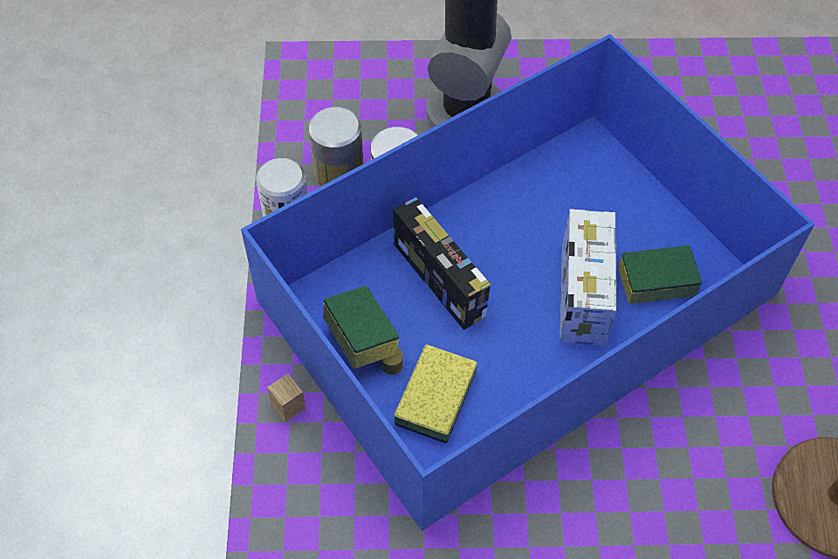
Relative to the camera, the sponge located at <659, 274> sits at a depth of 149 cm.
In camera coordinates, the surface at <683, 65> has a depth of 175 cm.
The camera is separated from the can located at <335, 143> by 152 cm.
The distance of the sponge located at <659, 274> from the can located at <335, 143> is about 48 cm.
The distance of the surface at <683, 65> from the block located at <286, 397> is about 86 cm.
